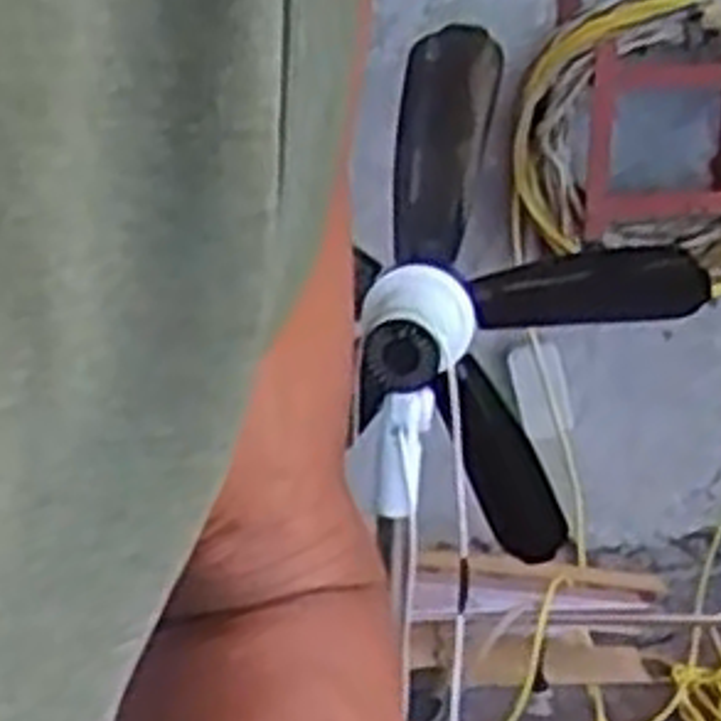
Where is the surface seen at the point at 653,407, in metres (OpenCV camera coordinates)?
(0.354, 0.057, 1.738)

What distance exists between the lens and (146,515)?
22.1 cm

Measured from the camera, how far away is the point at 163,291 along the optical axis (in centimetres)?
21.7

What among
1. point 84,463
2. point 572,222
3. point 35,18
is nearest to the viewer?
point 35,18

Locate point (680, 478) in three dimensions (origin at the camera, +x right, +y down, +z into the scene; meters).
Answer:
(0.391, 0.145, 1.753)

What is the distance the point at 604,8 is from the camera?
4.904 feet

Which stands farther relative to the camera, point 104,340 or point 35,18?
point 104,340

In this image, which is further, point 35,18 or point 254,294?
point 254,294

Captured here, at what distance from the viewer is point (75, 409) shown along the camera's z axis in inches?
8.36

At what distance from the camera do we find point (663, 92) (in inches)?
63.04

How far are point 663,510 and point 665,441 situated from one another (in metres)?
0.111

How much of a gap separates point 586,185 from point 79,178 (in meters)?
1.269

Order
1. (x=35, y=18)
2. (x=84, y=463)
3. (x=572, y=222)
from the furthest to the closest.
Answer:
(x=572, y=222), (x=84, y=463), (x=35, y=18)

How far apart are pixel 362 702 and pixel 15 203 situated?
0.168 m

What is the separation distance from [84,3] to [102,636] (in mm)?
94

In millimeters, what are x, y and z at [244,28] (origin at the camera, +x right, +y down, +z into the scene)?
(-16, -47, 208)

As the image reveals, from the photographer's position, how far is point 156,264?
0.216 meters

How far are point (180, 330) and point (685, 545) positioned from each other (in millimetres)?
1688

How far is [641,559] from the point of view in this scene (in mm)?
1821

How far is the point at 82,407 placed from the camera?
0.699ft

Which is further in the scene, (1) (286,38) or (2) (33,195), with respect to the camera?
(1) (286,38)

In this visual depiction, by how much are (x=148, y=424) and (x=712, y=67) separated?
4.738 ft

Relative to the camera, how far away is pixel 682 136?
159.5cm
